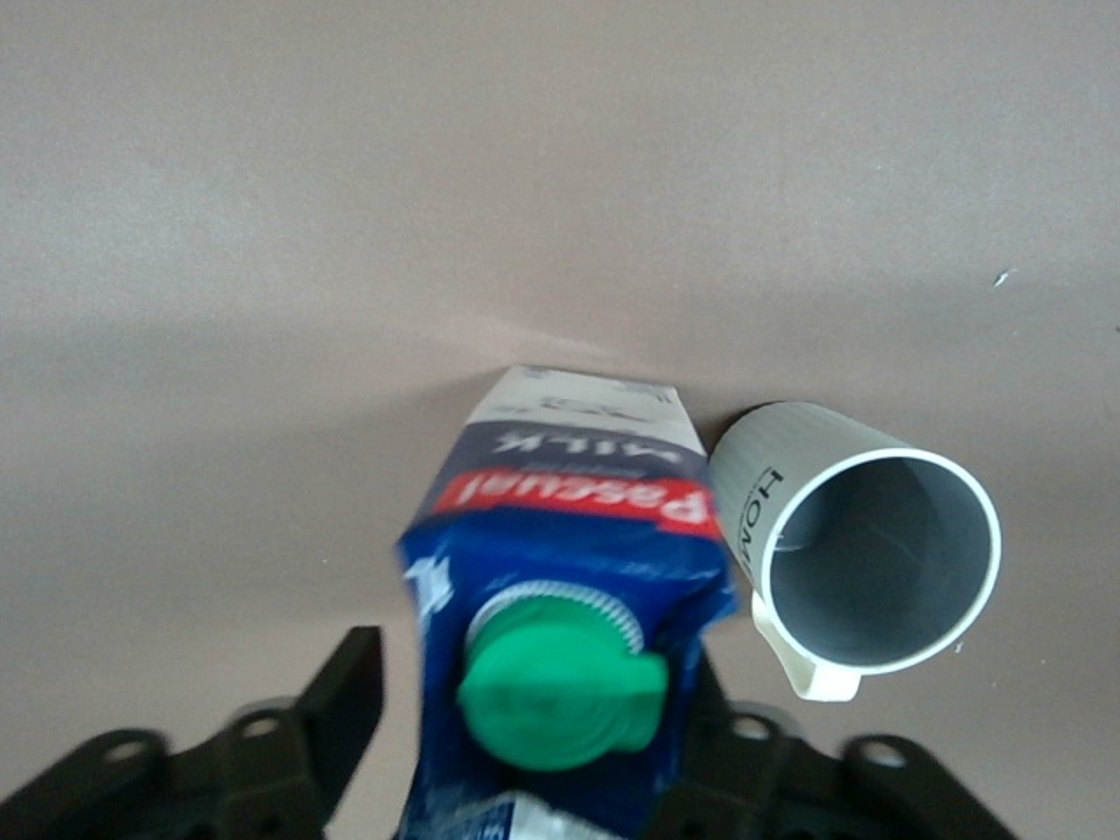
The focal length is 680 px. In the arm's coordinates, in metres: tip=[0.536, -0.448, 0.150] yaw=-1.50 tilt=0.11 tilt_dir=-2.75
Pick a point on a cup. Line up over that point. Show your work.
Cup: at (875, 560)
Where the gripper would land: (523, 683)
Gap right in the picture ≈ 0.144 m
Gap up in the picture ≈ -0.019 m (measured parallel to the ground, though from here the point appears above the landing spot)
Picture right, in the arm's axes = (cos(yaw), sin(yaw)) = (cos(-1.50), sin(-1.50)) = (0.071, -0.997)
Picture up, in the arm's axes = (-sin(yaw), cos(yaw)) = (0.997, 0.071)
Move = gap right × picture right + gap up × picture up = 0.144 × (0.071, -0.997) + (-0.019) × (0.997, 0.071) = (-0.009, -0.145) m
Target = tip + move = (0.536, -0.448) + (-0.009, -0.145) = (0.527, -0.593) m
Distance to move = √((-0.009)² + (-0.145)²) = 0.145 m
Lined up already (within 0.02 m)? 0.145 ≥ 0.02, so no
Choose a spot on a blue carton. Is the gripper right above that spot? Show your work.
Blue carton: at (571, 508)
Where the gripper would land: (523, 683)
Gap right in the picture ≈ 0.012 m
Gap up in the picture ≈ 0.049 m
Picture right, in the arm's axes = (cos(yaw), sin(yaw)) = (cos(-1.50), sin(-1.50)) = (0.071, -0.997)
Picture up, in the arm's axes = (-sin(yaw), cos(yaw)) = (0.997, 0.071)
Move = gap right × picture right + gap up × picture up = 0.012 × (0.071, -0.997) + 0.049 × (0.997, 0.071) = (0.050, -0.008) m
Target = tip + move = (0.536, -0.448) + (0.050, -0.008) = (0.586, -0.456) m
Distance to move = √(0.050² + (-0.008)²) = 0.051 m
Lined up (within 0.02 m)? 0.051 ≥ 0.02, so no
